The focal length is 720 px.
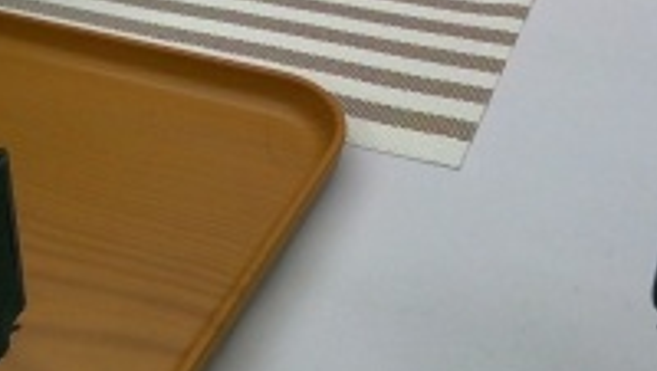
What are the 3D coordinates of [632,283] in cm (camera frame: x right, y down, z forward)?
(7.8, 2.5, 19.4)

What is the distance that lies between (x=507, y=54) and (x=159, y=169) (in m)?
0.144

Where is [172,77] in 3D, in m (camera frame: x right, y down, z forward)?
(-0.058, -0.041, 0.260)

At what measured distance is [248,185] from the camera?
0.218 m

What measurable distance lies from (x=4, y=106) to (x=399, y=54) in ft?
0.495

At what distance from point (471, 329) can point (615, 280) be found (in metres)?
0.043

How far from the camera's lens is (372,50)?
284 mm

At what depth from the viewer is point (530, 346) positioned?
0.586 feet

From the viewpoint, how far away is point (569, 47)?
0.934ft

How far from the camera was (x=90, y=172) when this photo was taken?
222 millimetres

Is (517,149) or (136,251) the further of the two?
(517,149)

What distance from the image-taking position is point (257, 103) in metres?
0.249

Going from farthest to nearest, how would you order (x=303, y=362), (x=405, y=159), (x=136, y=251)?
(x=405, y=159)
(x=136, y=251)
(x=303, y=362)

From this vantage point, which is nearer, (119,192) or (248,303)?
(248,303)

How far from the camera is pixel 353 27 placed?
29.8 centimetres

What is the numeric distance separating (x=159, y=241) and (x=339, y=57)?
0.116 metres

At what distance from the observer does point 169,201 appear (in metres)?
0.213

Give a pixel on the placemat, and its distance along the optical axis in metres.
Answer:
(366, 14), 0.306 metres
